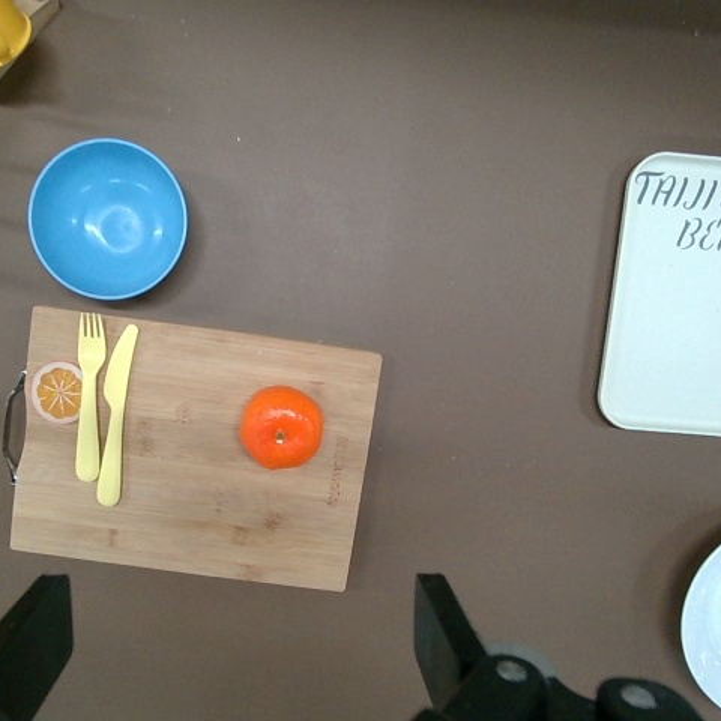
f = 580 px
- Kindly provide the distance between the plate at pixel column 718, row 622 and the wooden cutting board at pixel column 202, row 511. Answer in millimetres. Reply in plain English.
- Between the plate at pixel column 718, row 622 and the wooden cutting board at pixel column 202, row 511, the distance is 539 millimetres.
- Would a 29 millimetres slot accommodate the orange at pixel column 281, row 428 widthwise? (yes/no)
- no
- Depth to the plate at pixel column 718, row 622, please. Answer in millimetres. Reply in plain English.
- Measured from the camera, the plate at pixel column 718, row 622 is 591 millimetres away.
